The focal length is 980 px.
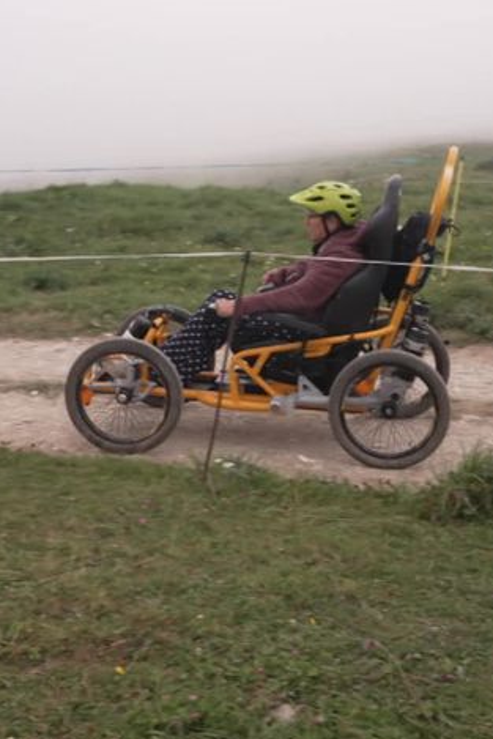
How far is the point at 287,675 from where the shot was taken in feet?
10.0

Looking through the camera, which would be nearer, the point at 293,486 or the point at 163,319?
the point at 293,486

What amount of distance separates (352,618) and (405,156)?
69.3 ft

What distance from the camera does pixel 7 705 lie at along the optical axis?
2927mm

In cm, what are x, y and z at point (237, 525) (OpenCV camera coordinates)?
(-4, 65, 411)

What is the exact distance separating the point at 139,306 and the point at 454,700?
5.45m

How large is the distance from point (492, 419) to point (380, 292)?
127 centimetres

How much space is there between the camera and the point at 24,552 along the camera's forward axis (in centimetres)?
380

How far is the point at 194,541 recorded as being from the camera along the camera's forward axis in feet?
12.9

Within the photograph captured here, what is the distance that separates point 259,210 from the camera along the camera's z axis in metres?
12.3

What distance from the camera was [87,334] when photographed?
7.57 m

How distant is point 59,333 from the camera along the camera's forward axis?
299 inches

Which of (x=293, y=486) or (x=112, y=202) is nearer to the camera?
(x=293, y=486)

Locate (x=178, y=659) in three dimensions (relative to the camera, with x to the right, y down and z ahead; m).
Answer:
(-0.22, 0.92, 3.15)

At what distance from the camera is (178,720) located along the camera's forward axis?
2.85 meters

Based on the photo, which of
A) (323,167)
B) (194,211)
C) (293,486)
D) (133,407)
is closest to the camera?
(293,486)

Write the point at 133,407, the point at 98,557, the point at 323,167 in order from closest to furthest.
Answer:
the point at 98,557 → the point at 133,407 → the point at 323,167

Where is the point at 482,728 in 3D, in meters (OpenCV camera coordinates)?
(0.68, 1.03, 2.86)

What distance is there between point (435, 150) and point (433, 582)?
24.4 m

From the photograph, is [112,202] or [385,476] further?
[112,202]

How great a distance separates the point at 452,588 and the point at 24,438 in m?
2.68

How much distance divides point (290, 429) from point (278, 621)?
234cm

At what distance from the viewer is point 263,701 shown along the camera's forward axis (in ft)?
9.70
